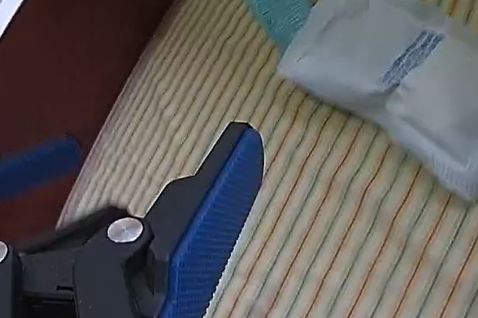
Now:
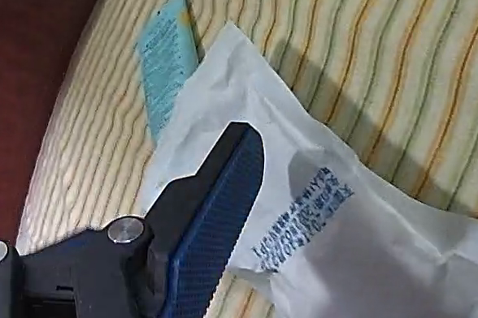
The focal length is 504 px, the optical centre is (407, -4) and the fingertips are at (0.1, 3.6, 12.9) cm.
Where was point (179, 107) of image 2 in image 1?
[314, 11]
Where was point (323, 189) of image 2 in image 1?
[425, 33]
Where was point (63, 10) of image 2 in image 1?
out of view
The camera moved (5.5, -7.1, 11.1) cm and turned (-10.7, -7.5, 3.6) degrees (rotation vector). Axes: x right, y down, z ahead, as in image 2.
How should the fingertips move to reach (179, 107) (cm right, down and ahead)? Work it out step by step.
Match in image 1: (314, 11)
Lens distortion: too large to triangulate
Depth by eye: about 14.0 cm
Right of the camera: about -7.0 cm
Down from the camera: about 3.4 cm
Offset = (right, down, depth) - fingertips = (-7.0, 3.4, 14.0) - (0.1, 3.6, 12.9) = (-7.1, -0.2, 1.1) cm
Between the fingers? no
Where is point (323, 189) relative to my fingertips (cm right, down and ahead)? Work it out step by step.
Match in image 1: (425, 33)
Lens distortion: noticeable, but triangulation still works here
Corrected for the turn = (425, 33) rotated by (10.7, 7.5, -3.6) degrees = (491, -65)
Parallax in y = -65 - 189 = -254 px
Pixels from centre = -65 - (-4) = -61 px
Depth = (focal length * move down - pixels from centre * move ahead) / parallax = (504 * (-7.1) - (-61) * 11.1) / (-254) = (-3578.4 - (-677.1)) / (-254) = -2901.3 / (-254) = 11.4 cm
Right of the camera: about -2.0 cm
Down from the camera: about 4.7 cm
Offset = (right, down, depth) - fingertips = (-2.0, 4.7, 11.4) - (0.1, 3.6, 12.9) = (-2.1, 1.1, -1.5) cm
Between the fingers? maybe
